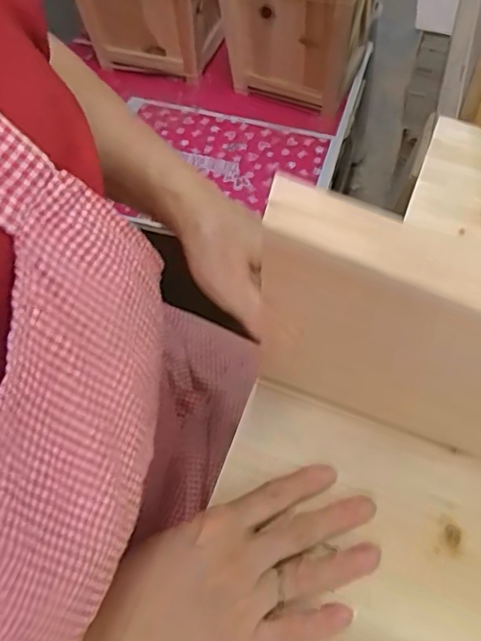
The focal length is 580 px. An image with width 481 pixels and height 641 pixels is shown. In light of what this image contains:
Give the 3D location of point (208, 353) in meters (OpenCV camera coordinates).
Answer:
(-0.027, 0.027, 0.562)

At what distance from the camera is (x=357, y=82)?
1.080m

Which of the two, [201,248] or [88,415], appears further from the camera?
[201,248]

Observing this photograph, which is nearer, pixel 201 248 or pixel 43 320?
pixel 43 320

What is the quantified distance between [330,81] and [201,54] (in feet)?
0.920

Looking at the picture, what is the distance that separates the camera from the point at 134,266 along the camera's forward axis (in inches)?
11.68

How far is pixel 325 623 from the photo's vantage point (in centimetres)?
39.1

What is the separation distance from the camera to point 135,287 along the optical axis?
0.298 metres

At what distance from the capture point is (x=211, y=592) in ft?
1.242

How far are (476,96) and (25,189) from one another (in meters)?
0.554

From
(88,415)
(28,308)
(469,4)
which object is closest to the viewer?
(28,308)

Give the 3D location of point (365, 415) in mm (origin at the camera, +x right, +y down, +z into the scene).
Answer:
(96, 69, 450)

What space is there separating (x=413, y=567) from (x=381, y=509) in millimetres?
38

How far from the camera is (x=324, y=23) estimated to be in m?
0.846

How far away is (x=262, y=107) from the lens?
1.038 metres

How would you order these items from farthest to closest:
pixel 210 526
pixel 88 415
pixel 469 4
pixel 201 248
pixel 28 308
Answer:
pixel 469 4 → pixel 210 526 → pixel 201 248 → pixel 88 415 → pixel 28 308

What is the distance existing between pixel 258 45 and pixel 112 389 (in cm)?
84.6

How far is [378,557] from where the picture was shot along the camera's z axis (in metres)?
0.402

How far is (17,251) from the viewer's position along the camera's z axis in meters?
0.240

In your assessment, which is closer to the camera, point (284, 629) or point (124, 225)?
point (124, 225)

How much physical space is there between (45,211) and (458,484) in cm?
33.3

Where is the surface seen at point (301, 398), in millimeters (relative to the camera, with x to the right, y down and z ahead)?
(49, 57, 464)

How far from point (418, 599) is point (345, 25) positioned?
0.767 metres
